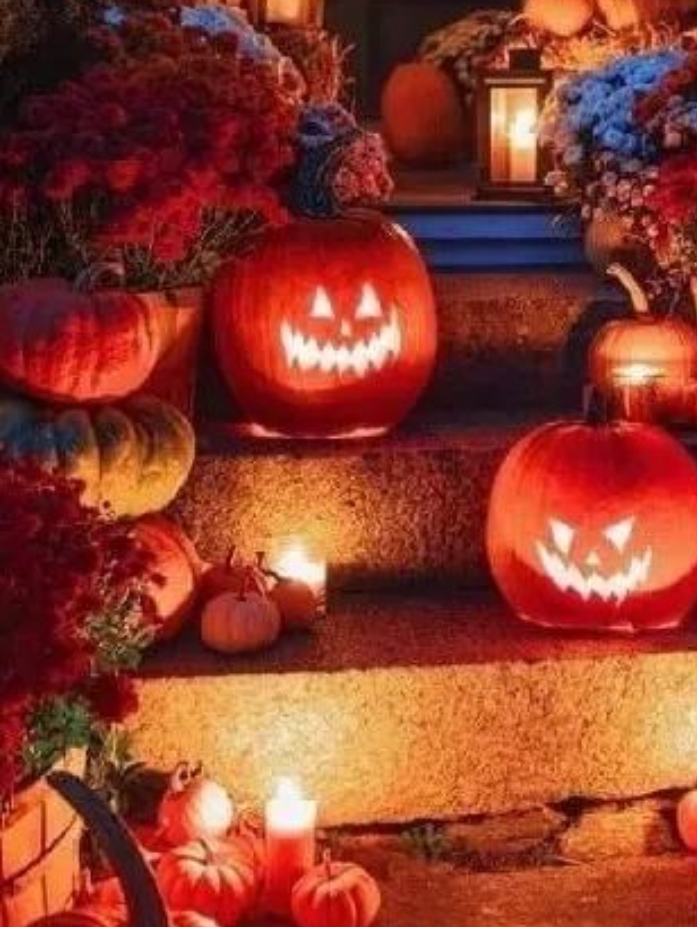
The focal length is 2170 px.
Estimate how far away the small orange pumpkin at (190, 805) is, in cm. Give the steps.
Endpoints: (183, 763), (183, 845)
Actual size ≈ 13.4 cm
Size in pixels = 845 - 763 = 82 px
Distance from the camera = focal length · actual size / size in pixels = 2170 · 13.4 / 82 = 354.6 cm
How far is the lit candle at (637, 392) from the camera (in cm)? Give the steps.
Endpoints: (636, 361), (636, 422)
Actual size ≈ 13.1 cm
Size in pixels = 422 - 361 = 61 px
Distance from the camera = focal length · actual size / size in pixels = 2170 · 13.1 / 61 = 466.0 cm
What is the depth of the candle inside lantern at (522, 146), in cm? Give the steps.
Endpoints: (523, 107), (523, 184)
Actual size ≈ 23.5 cm
Size in pixels = 184 - 107 = 77 px
Distance from the camera = focal length · actual size / size in pixels = 2170 · 23.5 / 77 = 662.3 cm
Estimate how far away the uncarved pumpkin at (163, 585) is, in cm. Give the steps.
Endpoints: (150, 517), (175, 633)
Actual size ≈ 21.7 cm
Size in pixels = √((175 - 150)² + (633 - 517)²) = 119 px
Distance from the camera = focal length · actual size / size in pixels = 2170 · 21.7 / 119 = 395.7 cm
